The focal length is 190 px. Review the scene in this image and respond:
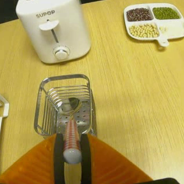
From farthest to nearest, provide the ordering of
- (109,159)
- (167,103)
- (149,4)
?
1. (149,4)
2. (167,103)
3. (109,159)

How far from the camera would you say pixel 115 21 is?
47.7cm

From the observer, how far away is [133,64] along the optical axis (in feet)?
1.244

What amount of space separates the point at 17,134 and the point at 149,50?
33.1cm

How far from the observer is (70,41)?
0.361m

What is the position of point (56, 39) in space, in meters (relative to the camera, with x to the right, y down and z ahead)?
(-0.068, -0.115, 0.347)

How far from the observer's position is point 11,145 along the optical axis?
12.21 inches

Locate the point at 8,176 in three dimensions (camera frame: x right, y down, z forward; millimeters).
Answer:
(-42, 54, 86)

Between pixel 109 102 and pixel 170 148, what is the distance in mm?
141

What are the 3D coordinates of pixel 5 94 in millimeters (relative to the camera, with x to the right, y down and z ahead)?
(-186, 10, 385)

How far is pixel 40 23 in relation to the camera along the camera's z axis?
309 mm

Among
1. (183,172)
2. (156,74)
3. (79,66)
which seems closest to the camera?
(183,172)

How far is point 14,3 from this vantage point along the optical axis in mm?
581

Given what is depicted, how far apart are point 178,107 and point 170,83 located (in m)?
0.058

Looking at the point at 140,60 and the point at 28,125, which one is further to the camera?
the point at 140,60

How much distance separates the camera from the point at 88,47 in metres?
0.401

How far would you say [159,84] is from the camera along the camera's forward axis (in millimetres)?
340

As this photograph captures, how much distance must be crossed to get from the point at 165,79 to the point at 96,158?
0.279 meters

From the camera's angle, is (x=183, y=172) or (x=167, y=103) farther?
(x=167, y=103)

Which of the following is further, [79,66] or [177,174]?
[79,66]

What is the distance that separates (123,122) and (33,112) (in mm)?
165

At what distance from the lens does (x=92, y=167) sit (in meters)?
0.102
